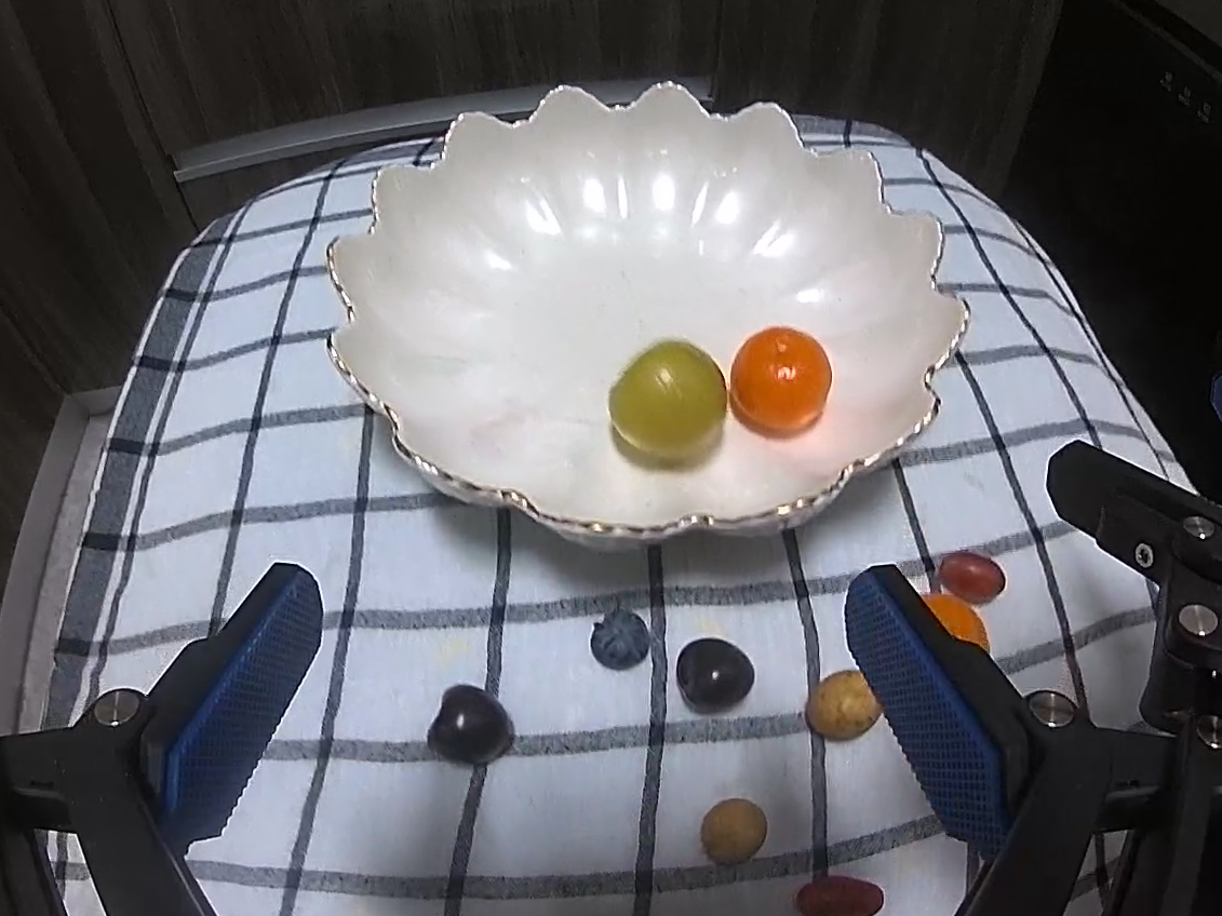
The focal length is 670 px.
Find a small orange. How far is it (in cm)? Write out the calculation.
Pixel: (781, 378)
Opposite edges: (764, 435), (795, 328)
Size in the image = sqrt((795 - 764)**2 + (435 - 328)**2) = 111 px
True size ~ 4.8 cm
Distance from the camera = focal length * true size / size in the image = 670 * 4.8 / 111 = 29.0 cm
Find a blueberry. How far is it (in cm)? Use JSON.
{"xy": [619, 636], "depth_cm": 22.7}
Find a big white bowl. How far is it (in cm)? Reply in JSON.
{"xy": [646, 256], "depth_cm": 36.6}
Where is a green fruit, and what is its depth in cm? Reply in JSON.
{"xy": [668, 396], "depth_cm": 25.1}
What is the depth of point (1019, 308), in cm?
33.7
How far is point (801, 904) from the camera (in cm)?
16.1
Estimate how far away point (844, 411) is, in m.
0.281
